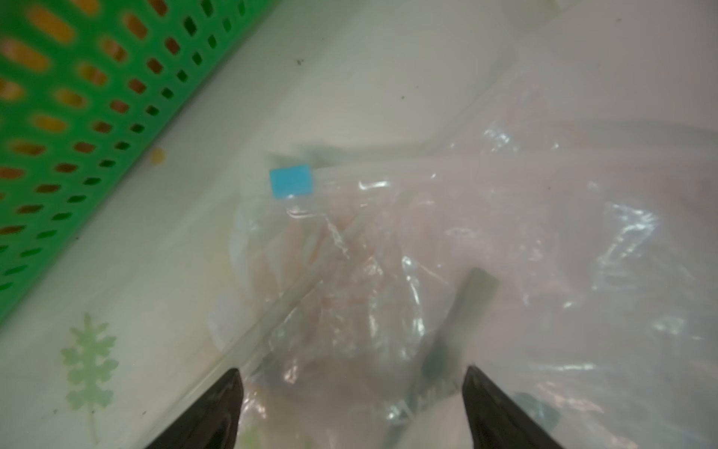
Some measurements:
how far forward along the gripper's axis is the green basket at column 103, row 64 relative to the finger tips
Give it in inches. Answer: approx. 0.7 in
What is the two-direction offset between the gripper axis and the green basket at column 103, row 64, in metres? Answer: left by 0.068 m and up by 0.096 m
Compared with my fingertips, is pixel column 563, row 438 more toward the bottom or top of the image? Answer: bottom
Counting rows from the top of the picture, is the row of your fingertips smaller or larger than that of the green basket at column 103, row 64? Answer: larger
